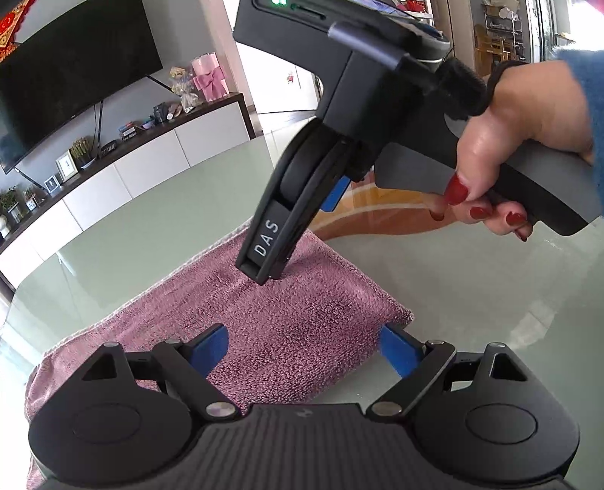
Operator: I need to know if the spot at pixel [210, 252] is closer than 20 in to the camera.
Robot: Yes
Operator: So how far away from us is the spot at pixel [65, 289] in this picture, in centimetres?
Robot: 30.7
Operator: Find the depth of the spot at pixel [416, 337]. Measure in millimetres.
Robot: 170
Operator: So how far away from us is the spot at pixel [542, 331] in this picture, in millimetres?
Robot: 141
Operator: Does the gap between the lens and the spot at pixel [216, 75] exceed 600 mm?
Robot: Yes
